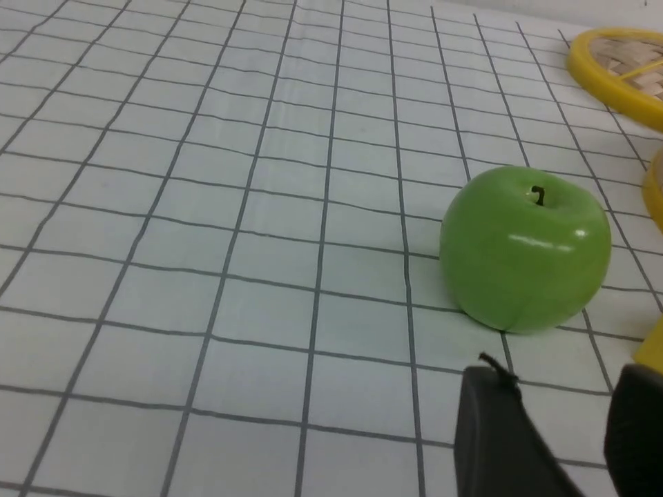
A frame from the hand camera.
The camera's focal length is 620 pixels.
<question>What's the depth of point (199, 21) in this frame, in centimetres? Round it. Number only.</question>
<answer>54</answer>
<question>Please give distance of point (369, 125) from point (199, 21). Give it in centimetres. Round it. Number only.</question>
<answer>20</answer>
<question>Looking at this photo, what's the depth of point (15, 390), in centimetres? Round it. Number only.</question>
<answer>24</answer>
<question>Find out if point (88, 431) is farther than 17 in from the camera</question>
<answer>nope</answer>
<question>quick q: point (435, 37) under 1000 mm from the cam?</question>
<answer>yep</answer>
